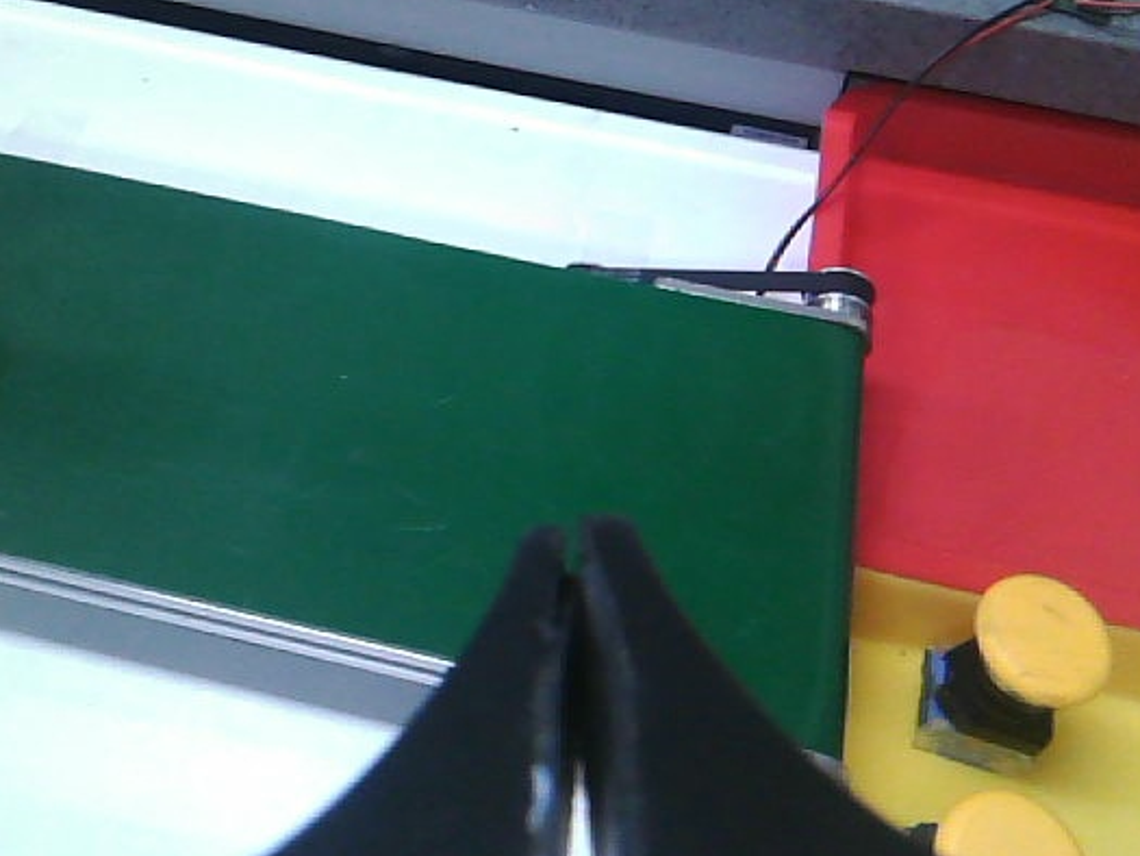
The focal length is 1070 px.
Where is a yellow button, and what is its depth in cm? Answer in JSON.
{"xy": [1043, 639], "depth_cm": 30.7}
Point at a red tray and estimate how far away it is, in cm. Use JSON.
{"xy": [1067, 389], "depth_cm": 45.1}
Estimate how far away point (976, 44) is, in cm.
46.0
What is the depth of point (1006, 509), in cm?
41.4
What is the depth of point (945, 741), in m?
0.349
